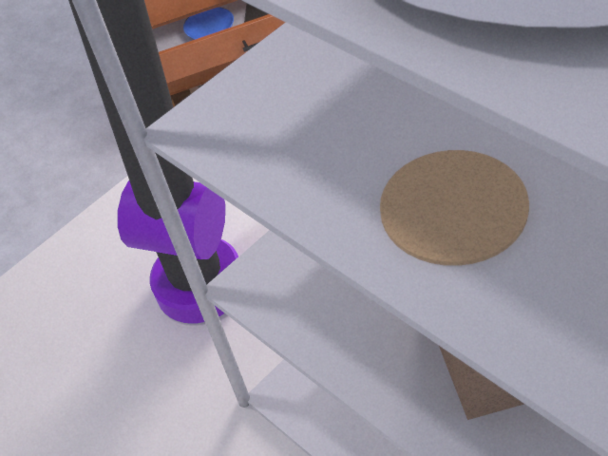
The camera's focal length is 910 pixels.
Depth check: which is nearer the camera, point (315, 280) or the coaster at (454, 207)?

Of the two, point (315, 280) and the coaster at (454, 207), the one nearest the camera is the coaster at (454, 207).

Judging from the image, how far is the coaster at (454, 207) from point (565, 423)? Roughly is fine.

Straight-line distance, the coaster at (454, 207) to point (565, 423): 15cm.

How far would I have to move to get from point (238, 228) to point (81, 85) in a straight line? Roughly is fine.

Between point (238, 228) and point (81, 85), the distance is 180cm.

